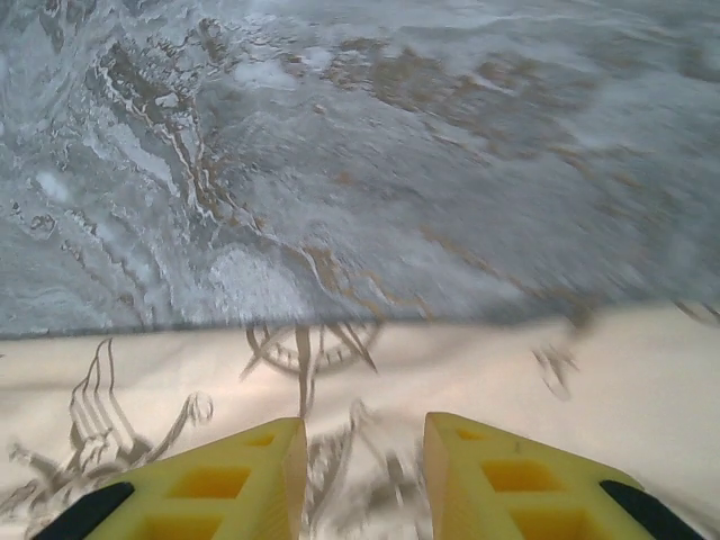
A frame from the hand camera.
Measured from the camera, is the spot at pixel (x=597, y=430) farther than the spot at pixel (x=479, y=99)? Reply YES or NO. NO
Which is closer to the camera if you compare the spot at pixel (x=455, y=68) and the spot at pixel (x=581, y=438)? the spot at pixel (x=581, y=438)
Give me the depth of the spot at pixel (x=367, y=272). In centimeters, please. No need to be exact. 20 centimetres
Need depth of the spot at pixel (x=366, y=343) from the camera. In centimeters, please. No need to be exact. 19 centimetres
